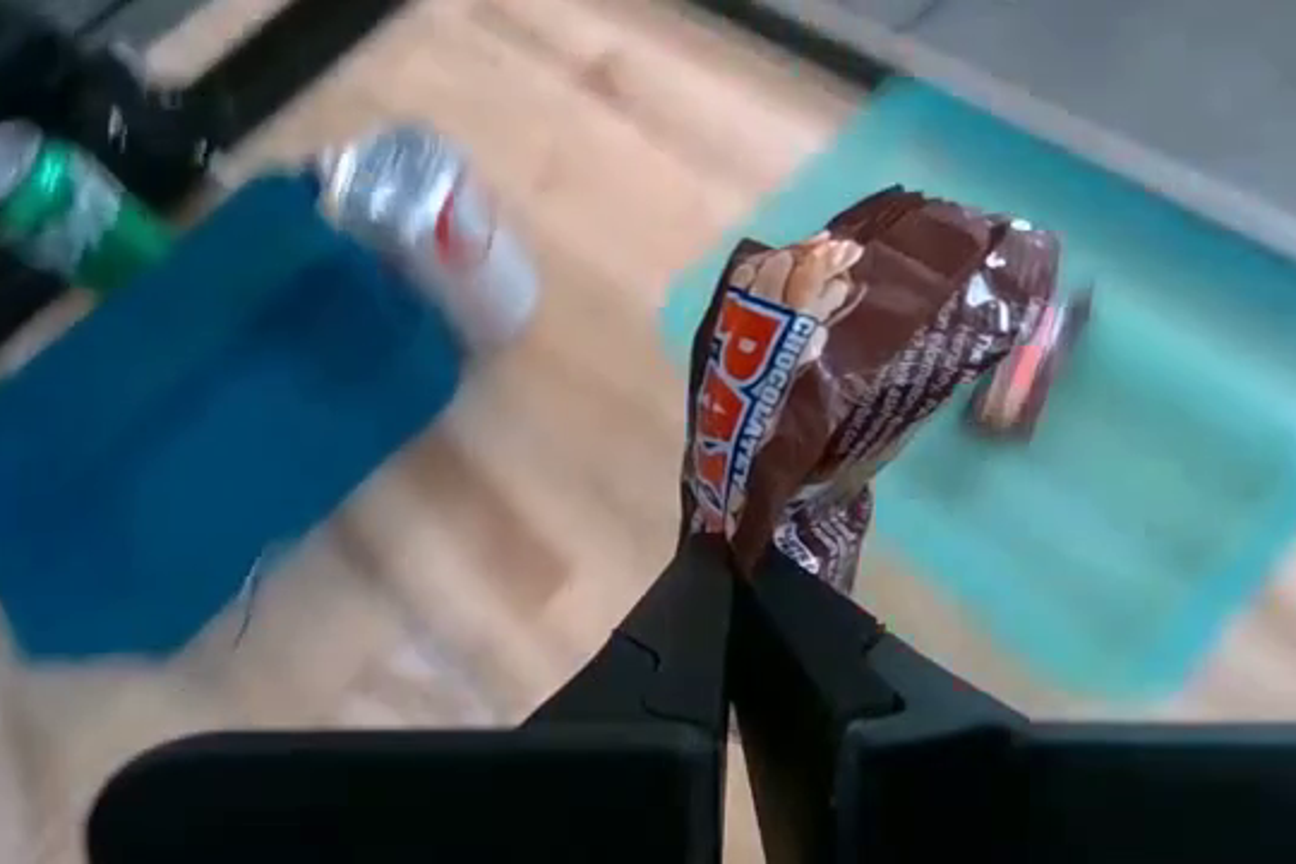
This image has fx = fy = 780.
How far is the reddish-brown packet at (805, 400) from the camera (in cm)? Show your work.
True size ≈ 5.3 cm
Edge pixels: (715, 531), (943, 201)
Size in the image = √((943 − 715)² + (531 − 201)²) = 401 px
Distance from the camera = focal length × true size / size in the image = 780 × 5.3 / 401 = 10.3 cm
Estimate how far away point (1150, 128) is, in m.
1.407
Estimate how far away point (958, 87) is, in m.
0.430
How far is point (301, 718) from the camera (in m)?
0.393
